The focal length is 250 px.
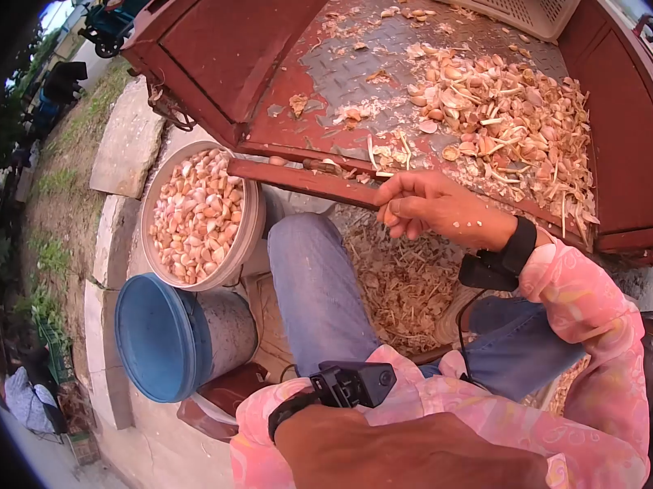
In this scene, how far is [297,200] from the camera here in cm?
79.7

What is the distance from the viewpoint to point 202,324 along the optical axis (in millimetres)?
494

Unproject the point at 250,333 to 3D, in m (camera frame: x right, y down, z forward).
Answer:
(-0.235, 0.268, 0.712)

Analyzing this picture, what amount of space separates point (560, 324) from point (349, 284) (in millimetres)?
310

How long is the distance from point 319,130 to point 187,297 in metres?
0.438

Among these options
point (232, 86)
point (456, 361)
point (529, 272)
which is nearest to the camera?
point (529, 272)

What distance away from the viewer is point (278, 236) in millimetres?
368

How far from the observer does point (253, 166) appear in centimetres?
33.8

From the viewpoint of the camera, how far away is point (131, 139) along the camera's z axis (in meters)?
0.873

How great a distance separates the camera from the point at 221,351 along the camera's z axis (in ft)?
1.812

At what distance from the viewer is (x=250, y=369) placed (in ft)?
2.585

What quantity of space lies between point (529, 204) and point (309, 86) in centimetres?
38.7

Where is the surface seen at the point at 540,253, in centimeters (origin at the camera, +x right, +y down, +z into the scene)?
(19.2, 0.7, 16.6)

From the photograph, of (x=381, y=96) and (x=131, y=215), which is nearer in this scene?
(x=381, y=96)

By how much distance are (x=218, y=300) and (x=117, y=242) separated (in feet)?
2.321

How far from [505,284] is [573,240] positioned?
0.209m

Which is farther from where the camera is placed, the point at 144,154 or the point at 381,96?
the point at 144,154

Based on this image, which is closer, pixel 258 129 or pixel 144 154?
pixel 258 129

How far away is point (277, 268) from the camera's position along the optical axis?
37.2 cm

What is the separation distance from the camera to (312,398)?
0.164 metres

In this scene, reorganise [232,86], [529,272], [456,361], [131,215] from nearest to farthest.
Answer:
1. [529,272]
2. [232,86]
3. [456,361]
4. [131,215]

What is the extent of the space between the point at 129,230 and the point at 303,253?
40.73 inches

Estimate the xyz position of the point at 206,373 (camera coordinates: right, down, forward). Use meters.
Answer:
(-0.284, 0.292, 0.478)
